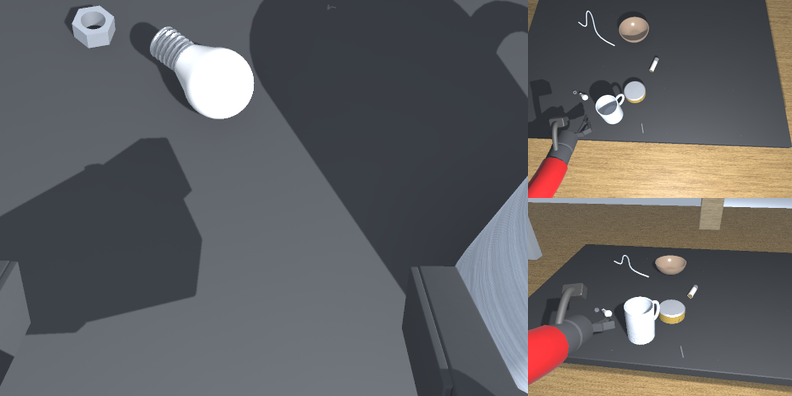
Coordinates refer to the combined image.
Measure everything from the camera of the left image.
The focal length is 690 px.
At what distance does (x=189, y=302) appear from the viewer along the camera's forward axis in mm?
201

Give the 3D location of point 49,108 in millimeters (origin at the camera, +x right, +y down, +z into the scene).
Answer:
(-72, -30, 230)

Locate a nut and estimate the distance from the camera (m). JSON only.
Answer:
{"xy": [93, 19], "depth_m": 0.248}

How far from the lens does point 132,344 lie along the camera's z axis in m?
0.19

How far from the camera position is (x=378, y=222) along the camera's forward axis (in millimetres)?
222

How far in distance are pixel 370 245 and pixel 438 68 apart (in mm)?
83

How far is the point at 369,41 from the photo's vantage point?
0.859ft

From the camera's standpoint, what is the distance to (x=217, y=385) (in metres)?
0.19

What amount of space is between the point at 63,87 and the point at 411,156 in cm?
12.2

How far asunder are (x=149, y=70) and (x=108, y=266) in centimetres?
7.6

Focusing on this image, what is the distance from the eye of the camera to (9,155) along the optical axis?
21.9cm

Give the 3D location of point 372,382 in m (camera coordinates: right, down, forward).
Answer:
(0.031, 0.052, 0.195)

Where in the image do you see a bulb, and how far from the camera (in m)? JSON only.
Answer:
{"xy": [206, 73], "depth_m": 0.217}

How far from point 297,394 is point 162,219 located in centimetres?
6.7

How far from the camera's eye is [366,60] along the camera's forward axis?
257 millimetres

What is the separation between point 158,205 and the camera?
216mm
